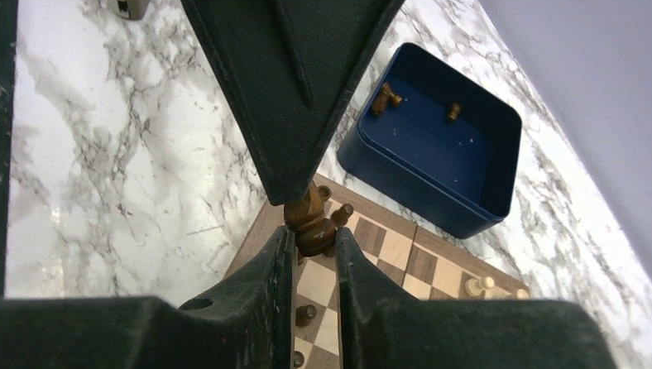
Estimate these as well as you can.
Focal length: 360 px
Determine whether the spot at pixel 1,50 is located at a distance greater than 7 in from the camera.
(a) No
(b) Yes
(b)

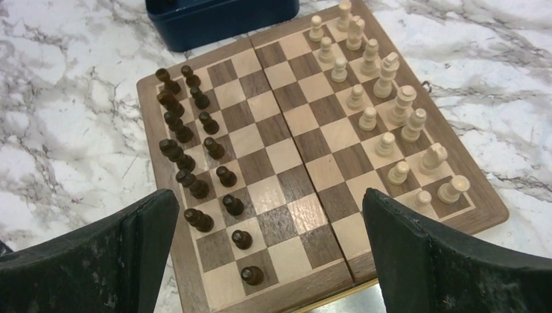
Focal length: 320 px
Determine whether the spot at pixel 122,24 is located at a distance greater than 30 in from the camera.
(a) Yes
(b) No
(b)

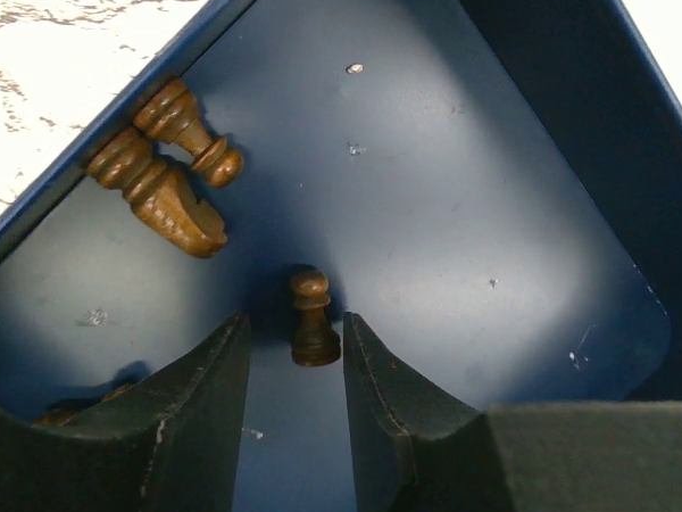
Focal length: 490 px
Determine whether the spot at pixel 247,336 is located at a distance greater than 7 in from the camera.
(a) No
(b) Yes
(a)

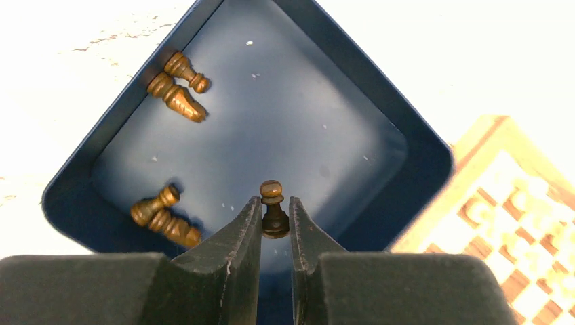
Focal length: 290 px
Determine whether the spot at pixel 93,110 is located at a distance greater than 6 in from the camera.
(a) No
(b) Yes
(b)

